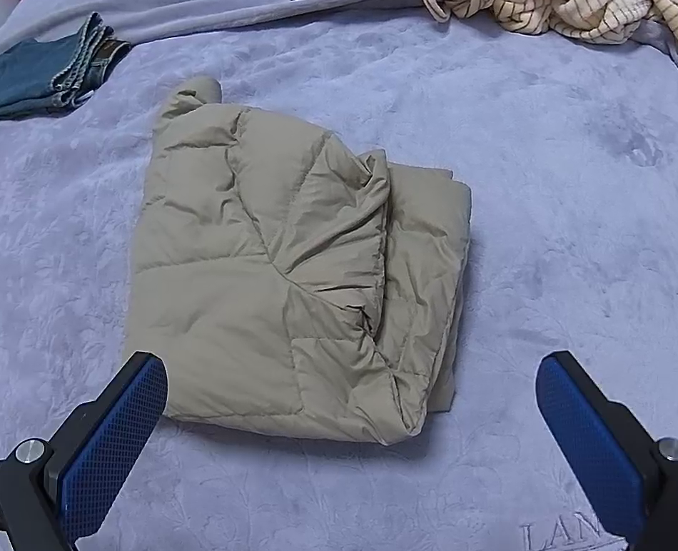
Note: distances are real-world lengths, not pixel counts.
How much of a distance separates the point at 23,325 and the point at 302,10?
63.3cm

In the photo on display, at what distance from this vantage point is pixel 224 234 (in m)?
0.350

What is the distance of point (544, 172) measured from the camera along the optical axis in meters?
0.467

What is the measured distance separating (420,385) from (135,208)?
0.397 m

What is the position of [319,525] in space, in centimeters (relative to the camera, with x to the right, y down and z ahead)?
(-1.8, 21.5, 33.3)

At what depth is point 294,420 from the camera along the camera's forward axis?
30.1 cm

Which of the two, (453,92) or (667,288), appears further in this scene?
(453,92)

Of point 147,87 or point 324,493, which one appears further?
point 147,87

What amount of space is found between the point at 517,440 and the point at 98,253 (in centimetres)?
48.7

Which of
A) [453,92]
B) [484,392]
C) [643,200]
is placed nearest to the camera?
[484,392]

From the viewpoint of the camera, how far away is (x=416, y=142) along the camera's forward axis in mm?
505

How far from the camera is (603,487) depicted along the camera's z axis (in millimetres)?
72

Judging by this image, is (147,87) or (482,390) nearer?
(482,390)

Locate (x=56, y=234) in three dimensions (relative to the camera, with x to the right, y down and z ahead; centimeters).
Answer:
(-36.7, -4.5, 48.4)

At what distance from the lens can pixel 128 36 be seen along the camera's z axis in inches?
26.82

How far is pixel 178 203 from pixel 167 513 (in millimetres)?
288

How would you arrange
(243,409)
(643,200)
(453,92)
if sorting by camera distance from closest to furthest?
1. (243,409)
2. (643,200)
3. (453,92)

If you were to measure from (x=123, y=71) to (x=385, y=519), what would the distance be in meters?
0.767

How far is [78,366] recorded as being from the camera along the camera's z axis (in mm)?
416

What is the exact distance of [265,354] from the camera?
0.314 meters

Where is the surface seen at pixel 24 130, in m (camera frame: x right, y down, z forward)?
(-0.557, -0.239, 0.597)

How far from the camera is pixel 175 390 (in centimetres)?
31.0

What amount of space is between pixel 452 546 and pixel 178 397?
25.0cm
